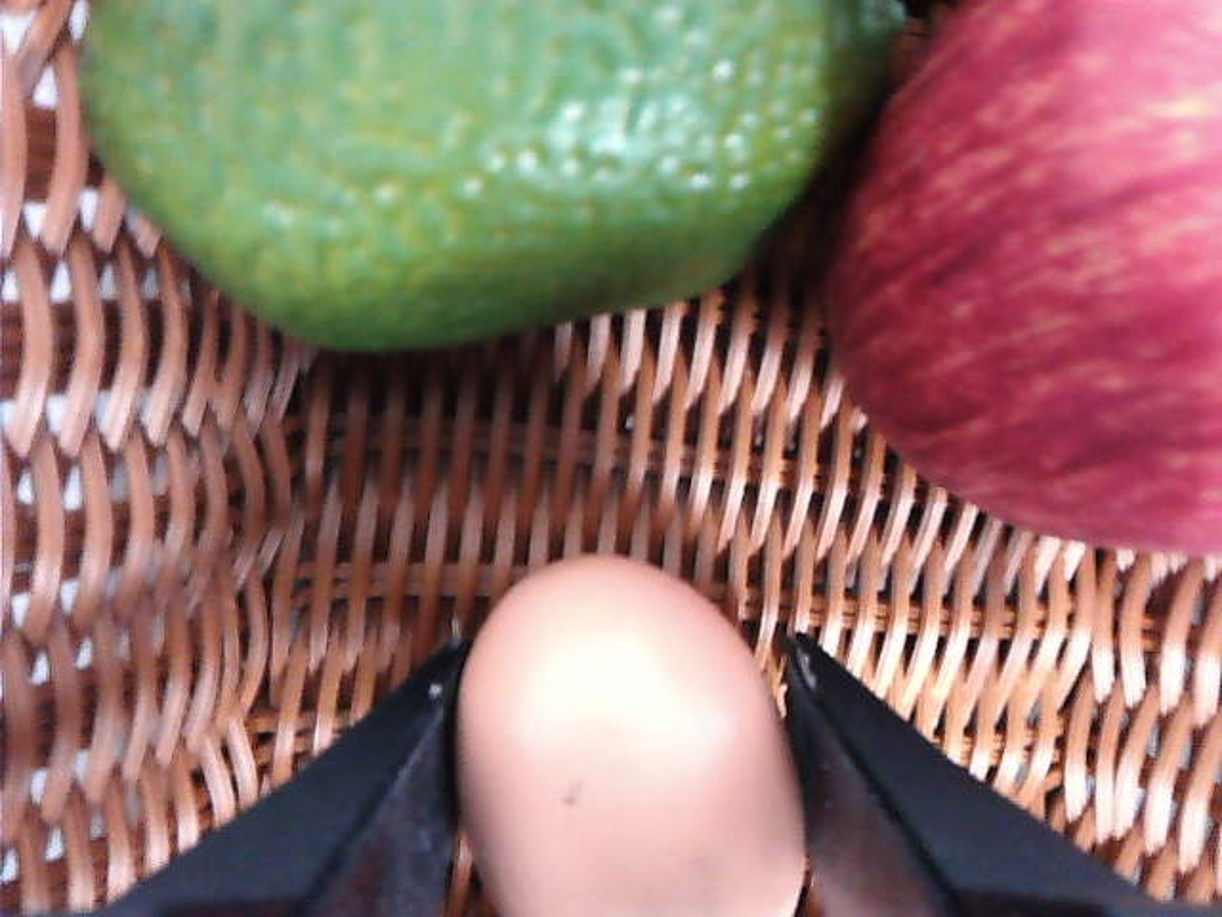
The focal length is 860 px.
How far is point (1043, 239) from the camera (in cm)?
7.1
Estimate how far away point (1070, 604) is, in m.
0.141
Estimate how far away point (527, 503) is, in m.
0.131
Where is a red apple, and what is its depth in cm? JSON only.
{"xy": [1041, 268], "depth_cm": 7.2}
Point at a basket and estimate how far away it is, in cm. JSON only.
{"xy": [575, 461], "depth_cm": 13.1}
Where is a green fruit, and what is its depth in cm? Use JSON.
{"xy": [461, 155], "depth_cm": 7.5}
